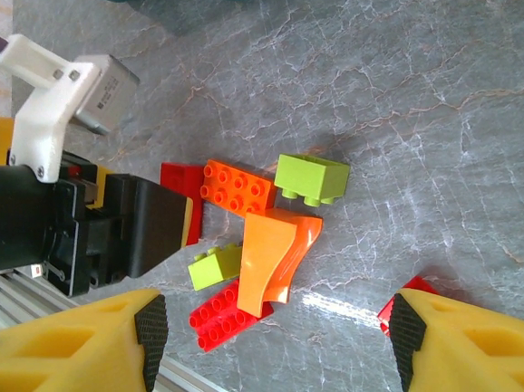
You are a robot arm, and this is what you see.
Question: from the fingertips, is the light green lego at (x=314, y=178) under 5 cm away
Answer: No

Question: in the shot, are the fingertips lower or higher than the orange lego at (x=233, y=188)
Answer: Lower

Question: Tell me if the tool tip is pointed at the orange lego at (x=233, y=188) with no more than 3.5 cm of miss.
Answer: No

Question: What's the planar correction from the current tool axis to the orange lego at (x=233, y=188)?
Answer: Left 3.2 cm, down 5.2 cm

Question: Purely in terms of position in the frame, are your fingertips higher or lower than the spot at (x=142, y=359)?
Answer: Higher

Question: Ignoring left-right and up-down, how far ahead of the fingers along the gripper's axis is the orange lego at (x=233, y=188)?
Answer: 15.8 cm

